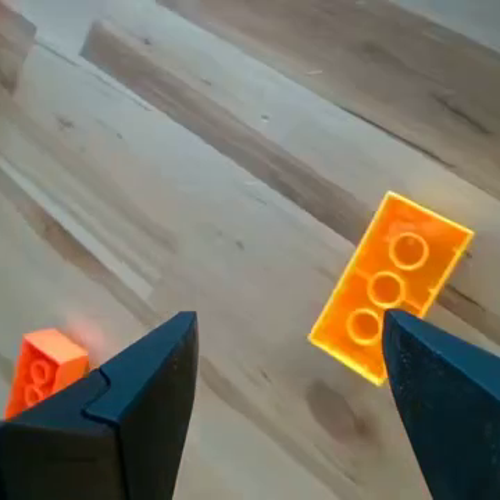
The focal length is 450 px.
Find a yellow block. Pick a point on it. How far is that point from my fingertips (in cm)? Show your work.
Where the fingertips would meet: at (296, 328), depth: about 10.9 cm
Yellow block: at (390, 286), depth: about 16.2 cm
Forward = object depth - fingertip depth = 16.2 - 10.9 = 5.3 cm
Right of the fingertips: about 3.9 cm
Down from the fingertips: about -0.6 cm
Total distance = sqrt(forward^2 + right^2 + down^2) = sqrt(5.3^2 + 3.9^2 + (-0.6)^2) = 6.6 cm
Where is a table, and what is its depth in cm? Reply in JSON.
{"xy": [218, 182], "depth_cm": 21.2}
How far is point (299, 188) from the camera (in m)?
0.195
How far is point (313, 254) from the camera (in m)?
0.194
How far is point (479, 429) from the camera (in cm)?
6.8
